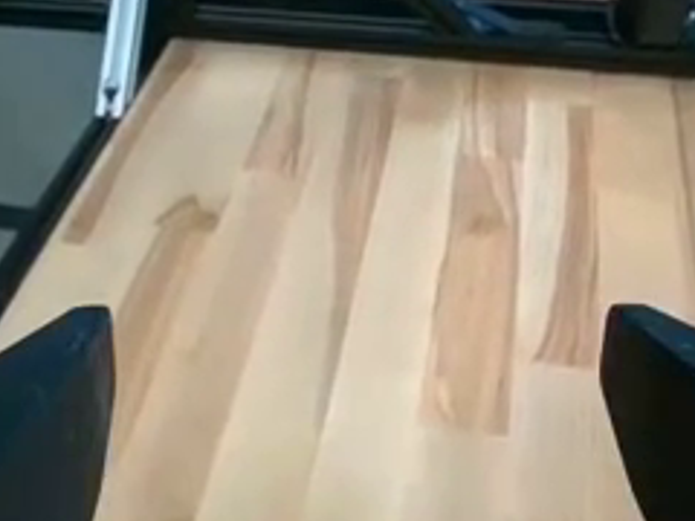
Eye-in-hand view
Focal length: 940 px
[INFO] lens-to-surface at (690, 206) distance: 57.5 centimetres
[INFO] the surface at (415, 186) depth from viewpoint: 58.9 centimetres
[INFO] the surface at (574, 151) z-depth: 61.7 centimetres
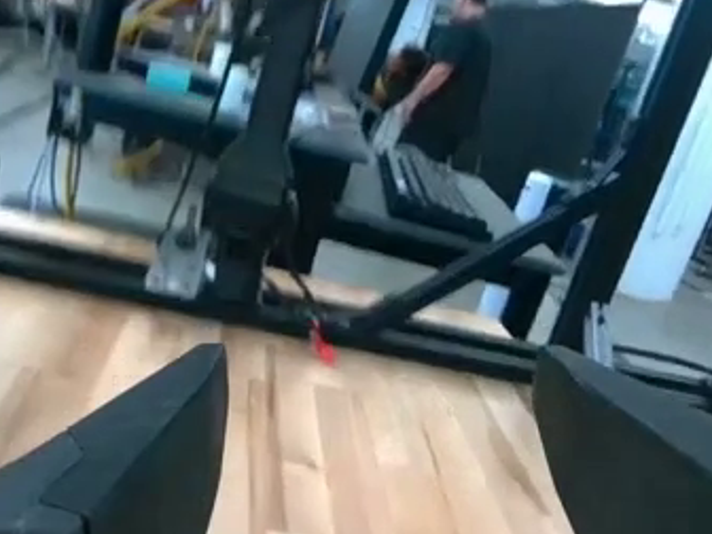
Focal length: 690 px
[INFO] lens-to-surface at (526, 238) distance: 68.4 centimetres
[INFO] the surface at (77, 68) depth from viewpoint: 95.6 centimetres
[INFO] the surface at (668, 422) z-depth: 7.9 centimetres
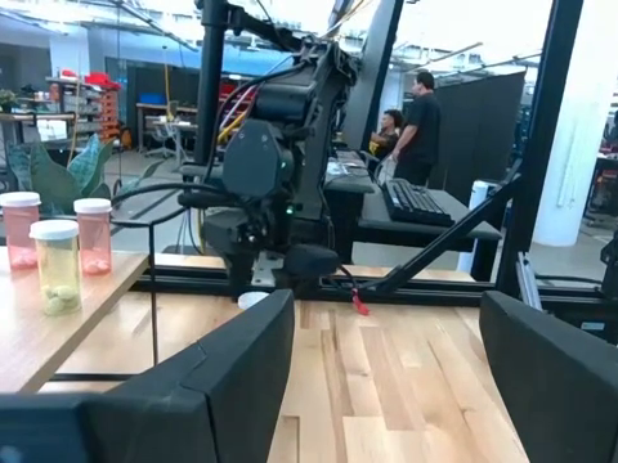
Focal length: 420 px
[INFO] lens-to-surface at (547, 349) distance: 7.1 centimetres
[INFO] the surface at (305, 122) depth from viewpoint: 47.1 centimetres
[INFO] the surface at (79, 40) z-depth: 425.2 centimetres
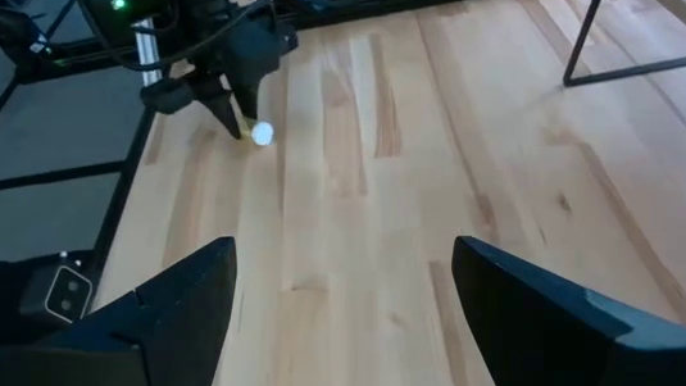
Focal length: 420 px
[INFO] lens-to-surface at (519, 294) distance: 8.3 centimetres
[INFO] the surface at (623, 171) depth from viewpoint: 39.4 centimetres
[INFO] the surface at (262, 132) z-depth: 48.3 centimetres
